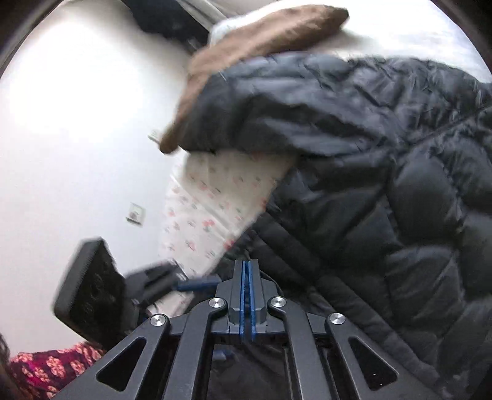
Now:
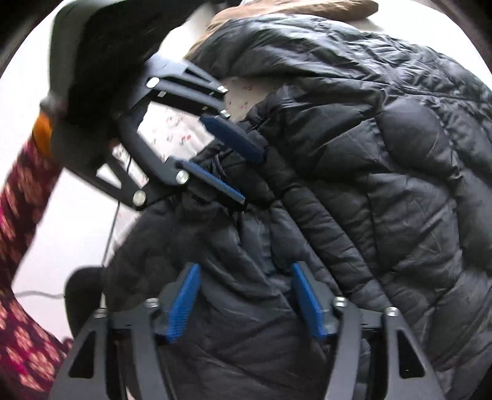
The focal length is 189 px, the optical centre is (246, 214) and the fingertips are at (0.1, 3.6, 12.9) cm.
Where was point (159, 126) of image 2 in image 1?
[174, 206]
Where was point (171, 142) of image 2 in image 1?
[195, 227]
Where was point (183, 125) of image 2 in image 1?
[201, 208]
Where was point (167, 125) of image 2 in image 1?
[184, 207]
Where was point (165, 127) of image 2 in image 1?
[183, 210]
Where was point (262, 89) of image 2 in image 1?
[270, 162]
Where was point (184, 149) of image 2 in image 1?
[211, 236]
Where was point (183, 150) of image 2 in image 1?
[210, 237]
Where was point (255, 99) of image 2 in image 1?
[266, 173]
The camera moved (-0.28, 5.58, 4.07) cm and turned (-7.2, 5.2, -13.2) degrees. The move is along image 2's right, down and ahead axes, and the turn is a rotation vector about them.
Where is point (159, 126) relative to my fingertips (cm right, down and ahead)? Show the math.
Match in image 1: (174, 206)
Lens distortion: too large to triangulate
Estimated depth ~ 24.8 cm
Right of the camera ~ -13.6 cm
Down from the camera ~ -13.7 cm
From the fingertips = (right, down, depth) - fingertips = (-13.6, -13.7, 24.8) - (0.1, 3.6, 12.9) = (-13.7, -17.3, 11.9) cm
Would the fingertips close on that exact spot? no
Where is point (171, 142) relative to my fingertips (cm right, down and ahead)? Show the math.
Match in image 1: (195, 227)
Lens distortion: too large to triangulate
Estimated depth ~ 21.7 cm
Right of the camera ~ -9.6 cm
Down from the camera ~ -9.2 cm
From the fingertips = (right, down, depth) - fingertips = (-9.6, -9.2, 21.7) - (0.1, 3.6, 12.9) = (-9.7, -12.8, 8.8) cm
Would the fingertips close on that exact spot? no
